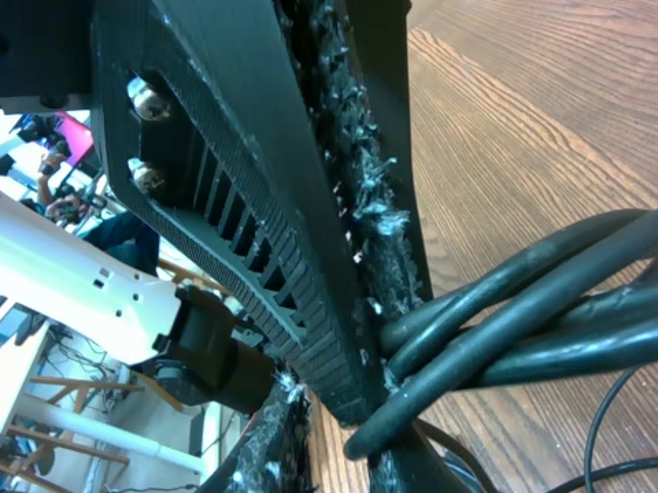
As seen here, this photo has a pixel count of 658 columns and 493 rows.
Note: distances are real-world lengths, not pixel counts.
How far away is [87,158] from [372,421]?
2.716m

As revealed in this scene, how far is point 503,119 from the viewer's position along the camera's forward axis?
0.485 m

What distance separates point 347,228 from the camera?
0.069 m

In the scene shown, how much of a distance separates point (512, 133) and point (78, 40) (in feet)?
1.491

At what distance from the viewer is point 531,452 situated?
28.4 centimetres

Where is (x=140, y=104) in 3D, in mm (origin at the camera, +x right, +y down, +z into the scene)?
(-31, -23, 74)

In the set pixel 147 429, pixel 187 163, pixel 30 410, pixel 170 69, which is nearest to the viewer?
pixel 170 69

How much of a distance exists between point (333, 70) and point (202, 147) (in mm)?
30

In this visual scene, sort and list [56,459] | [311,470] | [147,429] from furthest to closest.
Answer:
[56,459], [147,429], [311,470]

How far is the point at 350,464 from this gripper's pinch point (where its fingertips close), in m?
0.316

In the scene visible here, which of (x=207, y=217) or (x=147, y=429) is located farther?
(x=147, y=429)

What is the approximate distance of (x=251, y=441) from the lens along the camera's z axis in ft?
0.226

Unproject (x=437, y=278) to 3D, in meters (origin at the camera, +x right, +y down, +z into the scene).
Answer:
(0.104, 0.031, 0.422)

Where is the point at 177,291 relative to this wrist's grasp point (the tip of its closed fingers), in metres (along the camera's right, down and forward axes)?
(-0.132, 0.004, 0.290)

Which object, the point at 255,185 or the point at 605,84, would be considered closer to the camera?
the point at 255,185

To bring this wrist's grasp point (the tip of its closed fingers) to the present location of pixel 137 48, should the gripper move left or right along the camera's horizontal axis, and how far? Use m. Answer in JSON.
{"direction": "left", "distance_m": 0.031}

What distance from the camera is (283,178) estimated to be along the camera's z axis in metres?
0.061

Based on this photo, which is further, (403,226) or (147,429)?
(147,429)

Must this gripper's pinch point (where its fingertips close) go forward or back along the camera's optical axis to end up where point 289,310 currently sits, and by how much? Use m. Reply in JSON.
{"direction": "back", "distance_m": 0.018}

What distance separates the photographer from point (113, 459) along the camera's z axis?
1929 millimetres

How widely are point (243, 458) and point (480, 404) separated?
301mm

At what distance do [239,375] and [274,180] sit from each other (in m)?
0.386

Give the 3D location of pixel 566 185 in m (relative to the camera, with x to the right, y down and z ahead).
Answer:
(0.208, -0.053, 0.380)

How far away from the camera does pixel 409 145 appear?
70 millimetres

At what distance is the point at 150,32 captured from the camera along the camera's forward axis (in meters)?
0.062

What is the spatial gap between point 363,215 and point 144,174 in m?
0.045

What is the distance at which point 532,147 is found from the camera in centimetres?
43.3
